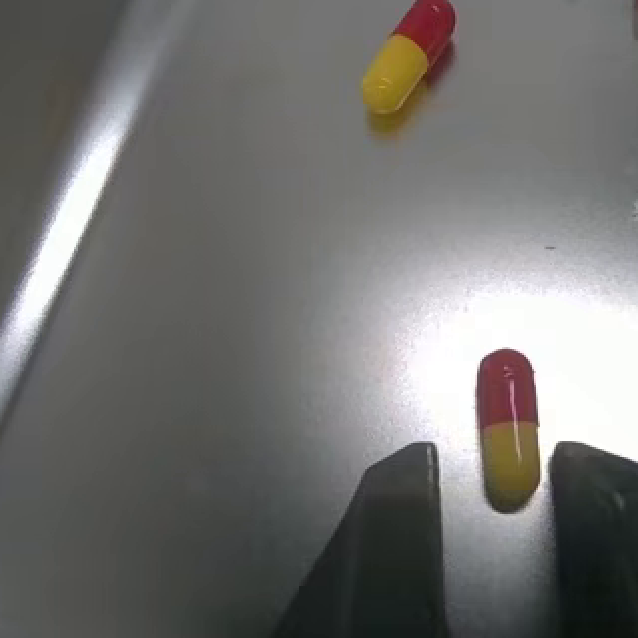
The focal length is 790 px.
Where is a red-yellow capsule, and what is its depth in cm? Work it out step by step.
Position in the image: (504, 378)
Opposite edges: (503, 349), (513, 508)
Apparent size = sqrt((513 - 503)^2 + (508 - 349)^2) = 159 px
Physical size ≈ 2.1 cm
Distance from the camera = focal length * physical size / apparent size = 790 * 2.1 / 159 = 10.4 cm
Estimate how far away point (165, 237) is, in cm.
11.7
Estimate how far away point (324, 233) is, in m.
0.117
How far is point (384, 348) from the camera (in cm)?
11.1
